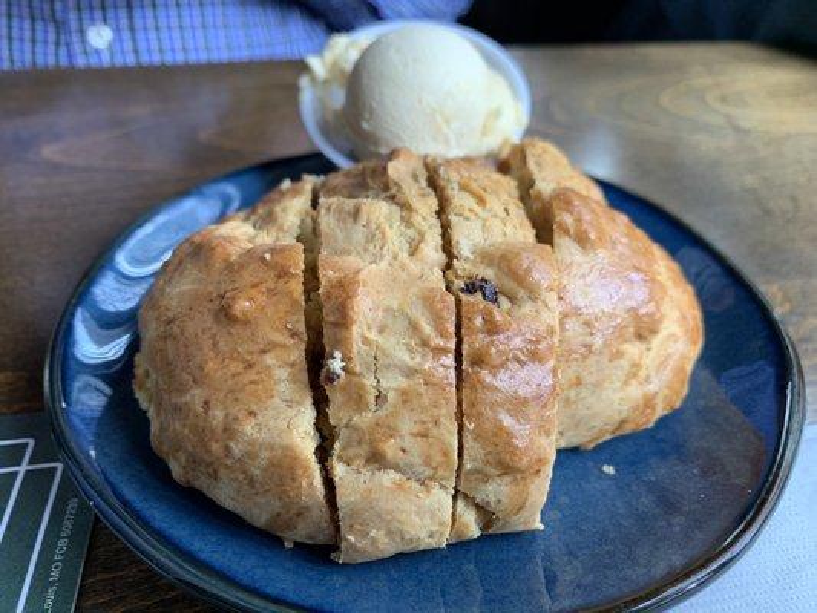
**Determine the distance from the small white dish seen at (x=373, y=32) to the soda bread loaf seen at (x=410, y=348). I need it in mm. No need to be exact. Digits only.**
205

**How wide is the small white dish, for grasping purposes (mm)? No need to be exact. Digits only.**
75

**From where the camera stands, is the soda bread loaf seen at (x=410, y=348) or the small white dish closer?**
soda bread loaf

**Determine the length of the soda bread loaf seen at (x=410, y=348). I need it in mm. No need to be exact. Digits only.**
124

